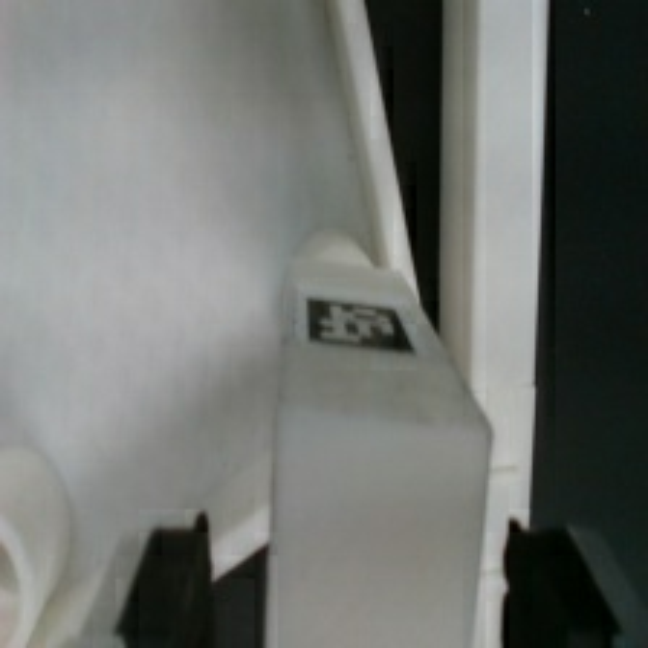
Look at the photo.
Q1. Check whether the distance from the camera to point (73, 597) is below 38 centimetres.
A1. Yes

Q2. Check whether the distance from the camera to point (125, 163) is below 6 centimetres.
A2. No

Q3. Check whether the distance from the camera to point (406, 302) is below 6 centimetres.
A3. No

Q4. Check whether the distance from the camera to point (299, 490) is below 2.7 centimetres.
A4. No

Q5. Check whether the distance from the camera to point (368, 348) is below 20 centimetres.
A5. Yes

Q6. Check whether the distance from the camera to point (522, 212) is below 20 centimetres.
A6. Yes

